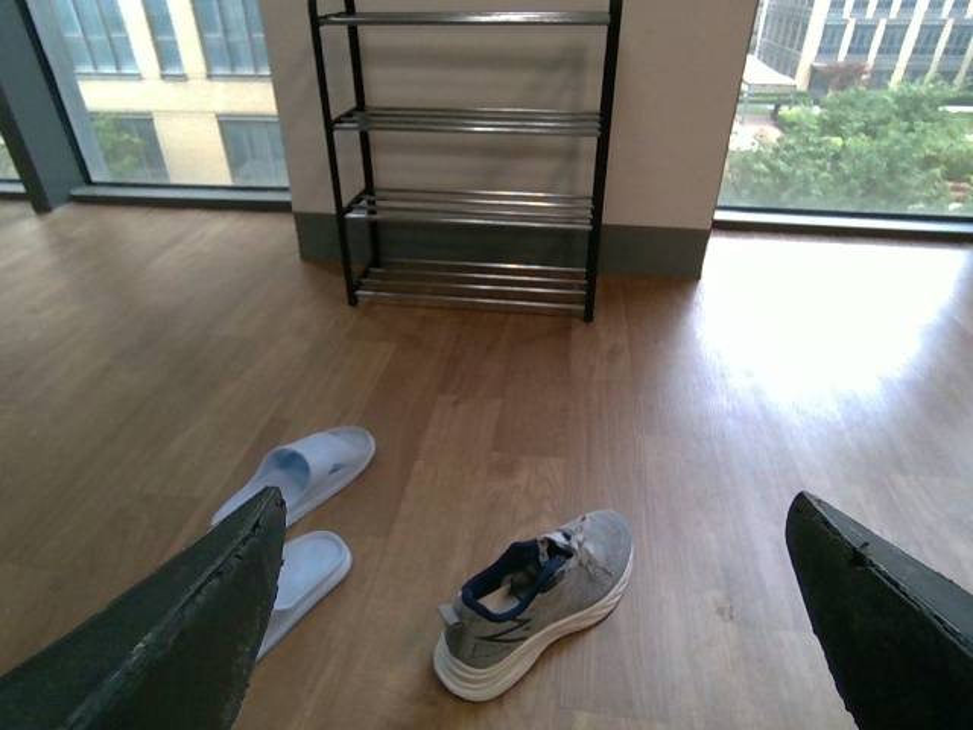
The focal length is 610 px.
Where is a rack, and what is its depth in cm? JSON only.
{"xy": [535, 288], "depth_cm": 137.5}
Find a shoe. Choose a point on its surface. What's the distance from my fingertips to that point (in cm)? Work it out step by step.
Where the fingertips would meet: pixel (534, 508), depth ≈ 10.0 cm
Shoe: pixel (555, 584), depth ≈ 61.7 cm
Ahead = object depth - fingertip depth = 61.7 - 10.0 = 51.7 cm
Right of the fingertips ≈ 6.2 cm
Down from the fingertips ≈ 19.4 cm
Distance = sqrt(ahead^2 + right^2 + down^2) = sqrt(51.7^2 + 6.2^2 + 19.4^2) = 55.6 cm
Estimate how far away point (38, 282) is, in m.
1.337
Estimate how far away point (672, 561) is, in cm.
71.6
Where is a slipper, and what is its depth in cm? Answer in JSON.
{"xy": [312, 467], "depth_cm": 77.8}
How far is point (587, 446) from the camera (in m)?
0.887
